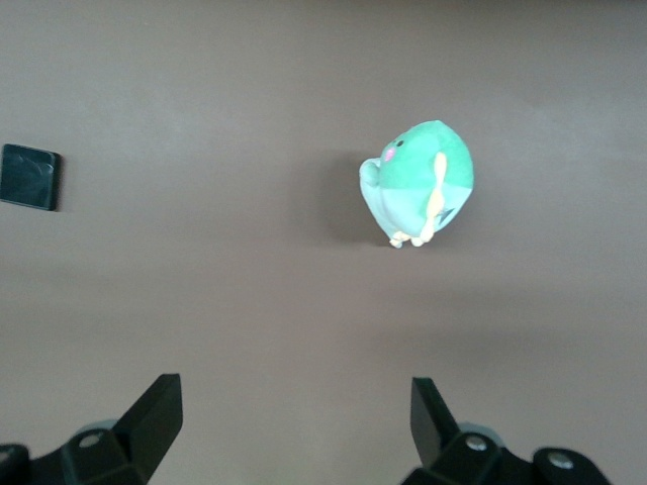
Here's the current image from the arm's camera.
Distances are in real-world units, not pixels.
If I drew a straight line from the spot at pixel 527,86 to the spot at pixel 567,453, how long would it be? 601 mm
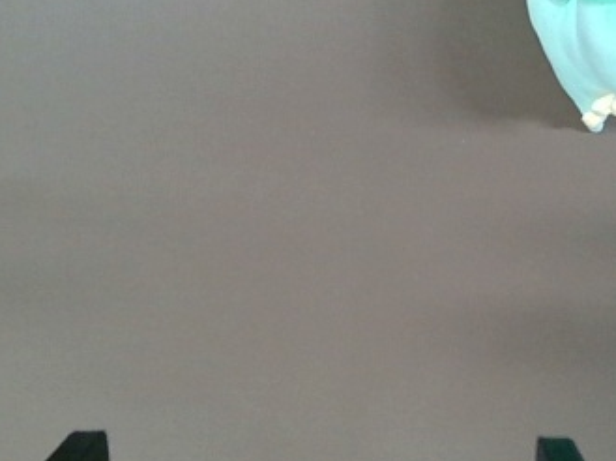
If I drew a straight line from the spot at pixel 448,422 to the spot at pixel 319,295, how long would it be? 154 mm
